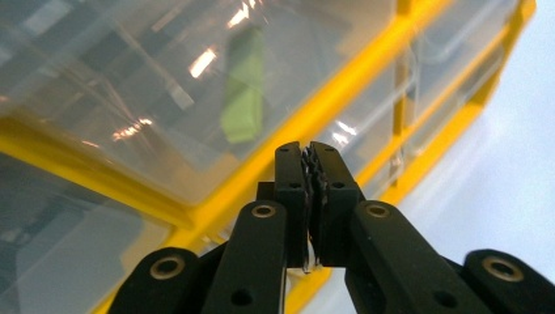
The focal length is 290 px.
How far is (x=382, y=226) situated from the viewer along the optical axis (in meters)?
0.068

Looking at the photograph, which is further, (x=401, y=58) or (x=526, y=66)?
(x=526, y=66)

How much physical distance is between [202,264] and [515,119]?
0.352 metres

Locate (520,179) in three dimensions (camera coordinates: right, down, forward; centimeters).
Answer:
(22.8, 2.1, 26.5)

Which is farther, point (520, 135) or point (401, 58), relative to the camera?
point (520, 135)

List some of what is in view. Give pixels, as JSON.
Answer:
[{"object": "clear drawer", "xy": [149, 98]}, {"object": "green block", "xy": [242, 89]}]

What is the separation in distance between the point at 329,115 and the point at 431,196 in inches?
8.75

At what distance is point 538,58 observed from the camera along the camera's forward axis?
12.25 inches

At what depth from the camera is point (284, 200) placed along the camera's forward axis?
3.11 inches

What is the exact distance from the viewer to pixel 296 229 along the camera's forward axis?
0.081 meters

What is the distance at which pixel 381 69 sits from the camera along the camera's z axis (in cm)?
12.7

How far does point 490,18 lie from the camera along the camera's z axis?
0.603ft

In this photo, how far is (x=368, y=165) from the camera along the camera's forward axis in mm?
194

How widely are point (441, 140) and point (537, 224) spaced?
4.11 inches

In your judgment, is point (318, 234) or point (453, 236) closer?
point (318, 234)

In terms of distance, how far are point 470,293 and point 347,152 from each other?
12.1 cm

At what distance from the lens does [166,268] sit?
0.203 feet

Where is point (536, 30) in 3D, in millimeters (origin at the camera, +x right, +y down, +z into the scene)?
(298, -146, 326)
